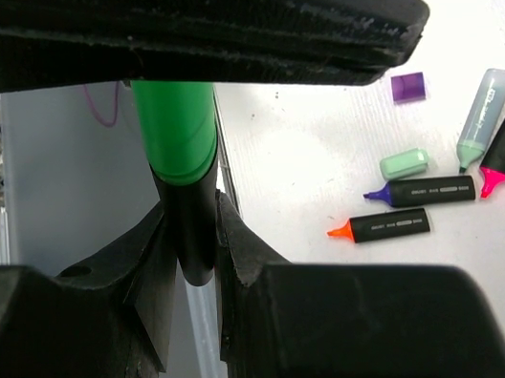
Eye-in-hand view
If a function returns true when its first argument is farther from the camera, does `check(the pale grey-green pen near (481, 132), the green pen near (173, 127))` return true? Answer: yes
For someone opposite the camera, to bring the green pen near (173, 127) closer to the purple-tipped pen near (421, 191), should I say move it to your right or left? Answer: left
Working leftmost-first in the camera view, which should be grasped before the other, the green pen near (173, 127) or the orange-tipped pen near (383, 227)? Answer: the green pen
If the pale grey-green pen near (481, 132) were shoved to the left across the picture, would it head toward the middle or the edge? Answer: the middle
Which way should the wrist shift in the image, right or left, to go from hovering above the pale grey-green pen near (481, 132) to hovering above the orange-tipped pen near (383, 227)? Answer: left
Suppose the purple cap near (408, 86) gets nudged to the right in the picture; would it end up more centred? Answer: no
